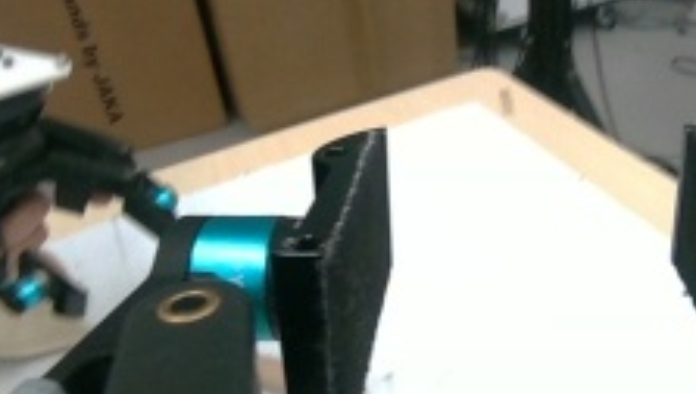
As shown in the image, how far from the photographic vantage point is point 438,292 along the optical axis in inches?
20.24

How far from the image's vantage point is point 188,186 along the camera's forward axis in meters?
0.72

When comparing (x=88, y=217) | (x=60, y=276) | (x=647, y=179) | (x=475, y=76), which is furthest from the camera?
(x=475, y=76)

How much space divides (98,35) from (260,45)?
42.9cm

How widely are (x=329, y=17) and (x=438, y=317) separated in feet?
5.63

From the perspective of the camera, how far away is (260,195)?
26.24 inches

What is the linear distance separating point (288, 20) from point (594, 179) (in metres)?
1.56

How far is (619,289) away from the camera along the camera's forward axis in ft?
1.57

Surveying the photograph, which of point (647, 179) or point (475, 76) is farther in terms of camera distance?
point (475, 76)

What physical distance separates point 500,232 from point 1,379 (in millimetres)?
378

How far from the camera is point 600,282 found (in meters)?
0.49

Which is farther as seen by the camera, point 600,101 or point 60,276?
point 600,101

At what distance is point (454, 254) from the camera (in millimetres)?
547

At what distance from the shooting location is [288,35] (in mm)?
2065

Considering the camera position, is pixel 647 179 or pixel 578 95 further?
pixel 578 95

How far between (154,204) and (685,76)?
6.922 feet

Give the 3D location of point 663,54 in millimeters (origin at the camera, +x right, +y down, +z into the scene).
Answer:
(1130, -509, 2268)

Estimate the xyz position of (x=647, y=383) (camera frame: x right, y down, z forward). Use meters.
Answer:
(0.189, 0.118, 0.410)

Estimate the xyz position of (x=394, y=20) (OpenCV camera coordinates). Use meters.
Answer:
(0.154, -0.568, 2.163)

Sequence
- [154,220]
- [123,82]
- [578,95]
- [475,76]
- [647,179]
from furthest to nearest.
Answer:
[123,82], [578,95], [475,76], [647,179], [154,220]

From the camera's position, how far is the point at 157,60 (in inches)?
81.33

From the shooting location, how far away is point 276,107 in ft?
7.09

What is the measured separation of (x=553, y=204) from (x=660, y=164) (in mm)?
1348
